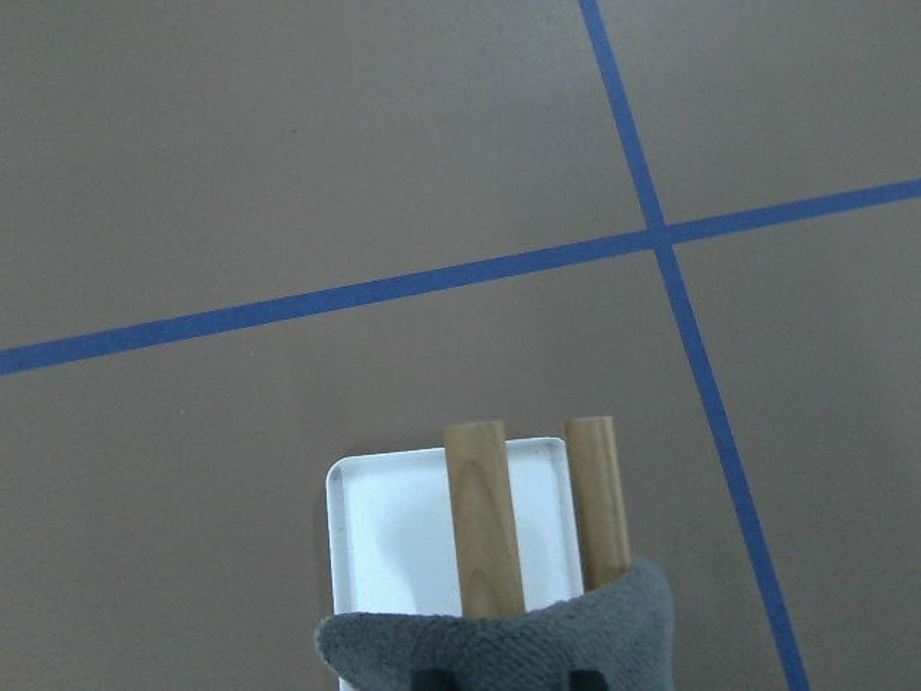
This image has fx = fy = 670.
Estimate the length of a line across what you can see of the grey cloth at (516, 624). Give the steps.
Physical size ~ 9.4 cm
Edges: (321, 624), (672, 624)
Apparent size = 672 - 321 = 351 px
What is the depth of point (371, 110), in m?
0.32
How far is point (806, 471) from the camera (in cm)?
32.2
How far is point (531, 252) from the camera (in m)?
0.32
